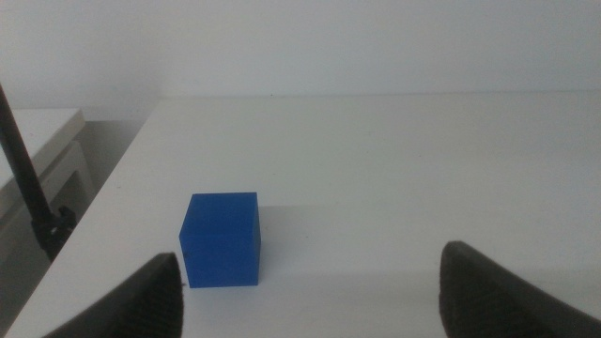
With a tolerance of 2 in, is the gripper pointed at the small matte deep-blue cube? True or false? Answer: false
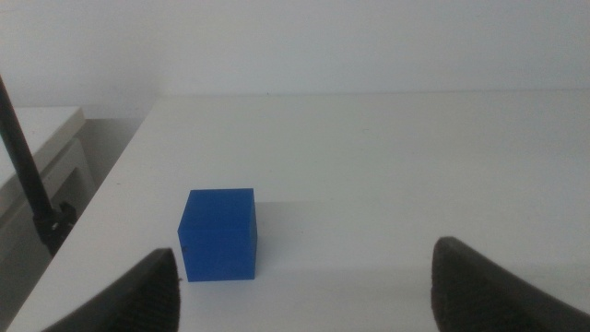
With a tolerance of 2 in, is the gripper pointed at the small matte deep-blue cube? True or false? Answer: false
